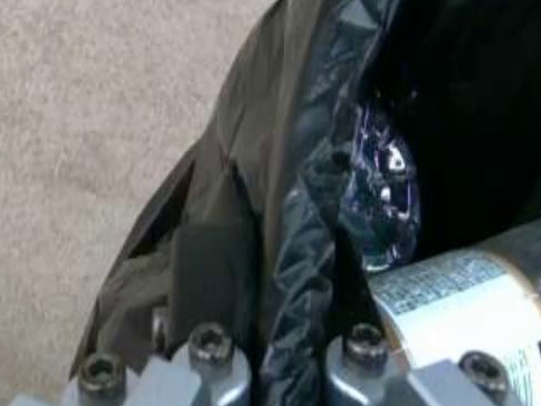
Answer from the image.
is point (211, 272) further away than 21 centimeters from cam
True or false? False.
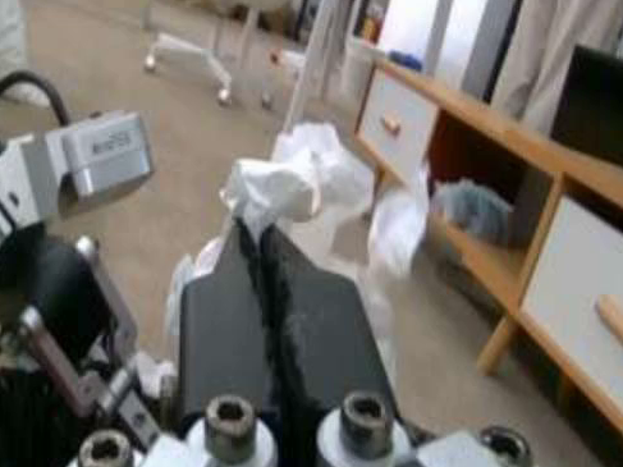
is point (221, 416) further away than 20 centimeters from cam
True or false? False.
